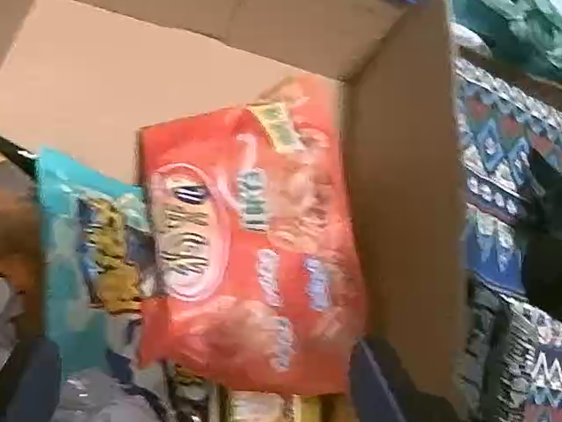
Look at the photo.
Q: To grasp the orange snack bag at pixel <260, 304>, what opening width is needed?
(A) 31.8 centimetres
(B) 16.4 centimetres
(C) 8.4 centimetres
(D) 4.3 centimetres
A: C
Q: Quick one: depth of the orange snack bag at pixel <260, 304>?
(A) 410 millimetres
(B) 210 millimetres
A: B
